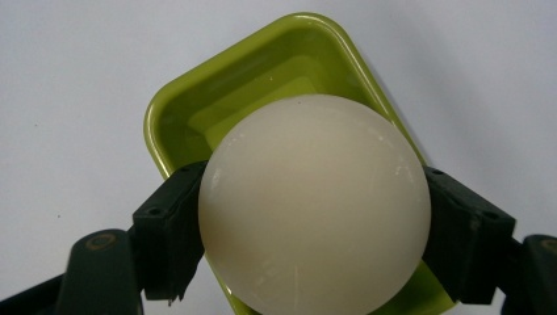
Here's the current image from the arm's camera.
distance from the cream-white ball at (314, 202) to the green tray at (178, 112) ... 7.8cm
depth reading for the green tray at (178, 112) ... 12.0cm
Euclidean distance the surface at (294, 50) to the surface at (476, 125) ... 9.5cm
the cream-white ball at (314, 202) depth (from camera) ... 7.0cm
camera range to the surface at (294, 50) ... 12.3cm
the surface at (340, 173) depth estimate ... 7.0cm
